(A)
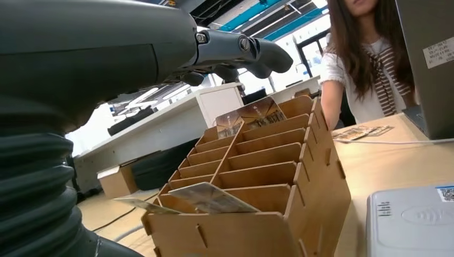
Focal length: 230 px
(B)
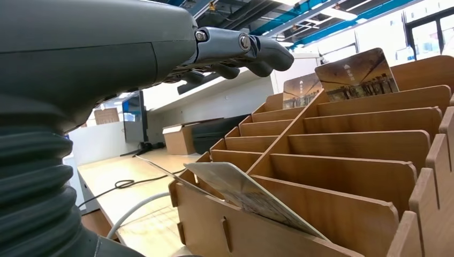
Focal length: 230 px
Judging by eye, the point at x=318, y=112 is 21 cm from the camera.
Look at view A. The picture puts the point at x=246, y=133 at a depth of 30 cm.
